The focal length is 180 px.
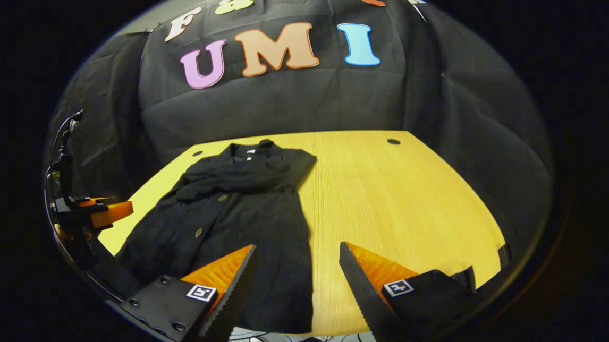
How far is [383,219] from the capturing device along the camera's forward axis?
0.971 ft

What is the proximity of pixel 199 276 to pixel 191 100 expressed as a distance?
40.10 inches

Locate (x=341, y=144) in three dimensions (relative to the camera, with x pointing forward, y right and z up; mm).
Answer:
(639, 140, 116)

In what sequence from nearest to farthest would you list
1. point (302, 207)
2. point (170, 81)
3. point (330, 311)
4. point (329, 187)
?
point (330, 311), point (302, 207), point (329, 187), point (170, 81)

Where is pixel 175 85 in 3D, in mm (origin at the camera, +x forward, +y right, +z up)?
(659, -692, 571)

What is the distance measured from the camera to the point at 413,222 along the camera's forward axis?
0.909 ft

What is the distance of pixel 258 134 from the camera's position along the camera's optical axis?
851mm

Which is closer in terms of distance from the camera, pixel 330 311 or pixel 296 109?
pixel 330 311

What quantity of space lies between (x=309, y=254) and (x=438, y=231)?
0.253 meters

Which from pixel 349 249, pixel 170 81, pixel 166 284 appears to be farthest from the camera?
pixel 170 81

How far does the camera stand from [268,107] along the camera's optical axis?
0.772 metres

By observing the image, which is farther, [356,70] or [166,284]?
[356,70]

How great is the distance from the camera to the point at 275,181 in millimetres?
418

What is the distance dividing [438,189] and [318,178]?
0.322m

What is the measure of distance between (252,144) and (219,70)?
49.2 cm

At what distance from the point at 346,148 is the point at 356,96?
32.3 centimetres

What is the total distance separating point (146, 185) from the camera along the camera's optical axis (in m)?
0.499

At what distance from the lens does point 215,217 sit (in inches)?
12.28

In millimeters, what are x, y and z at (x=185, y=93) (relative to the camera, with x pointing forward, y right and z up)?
(716, -637, 518)

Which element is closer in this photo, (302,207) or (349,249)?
(349,249)

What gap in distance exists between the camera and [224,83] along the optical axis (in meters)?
0.707

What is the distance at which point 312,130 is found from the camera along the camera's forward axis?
0.818 metres

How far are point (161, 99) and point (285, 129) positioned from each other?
787 millimetres
